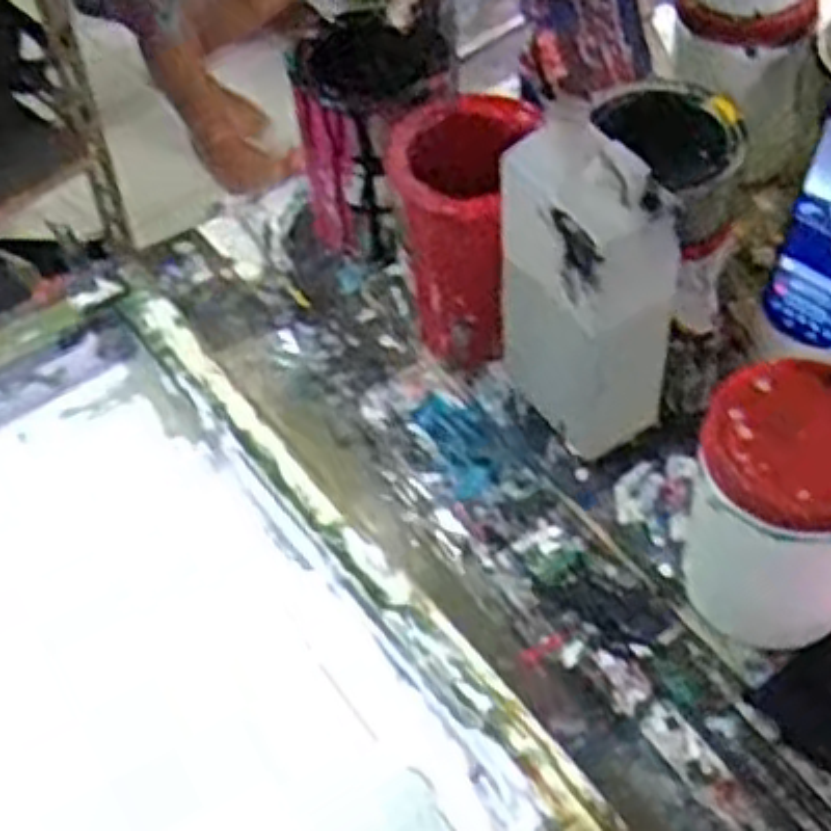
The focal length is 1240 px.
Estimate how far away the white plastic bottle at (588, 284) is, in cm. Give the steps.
Endpoints: (584, 114), (584, 458)
Actual size ≈ 20.7 cm
Size in pixels = 458 - 114 = 344 px
Depth = focal length * actual size / size in pixels = 1240 * 20.7 / 344 = 74.6 cm
